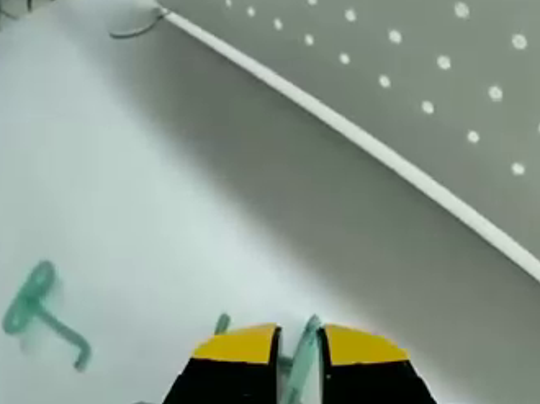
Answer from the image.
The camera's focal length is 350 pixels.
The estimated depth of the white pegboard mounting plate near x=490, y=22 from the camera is 9.5 cm.
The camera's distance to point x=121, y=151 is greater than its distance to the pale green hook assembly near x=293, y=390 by 7.4 cm.
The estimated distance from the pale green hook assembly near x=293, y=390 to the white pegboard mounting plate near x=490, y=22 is 16.1 cm.
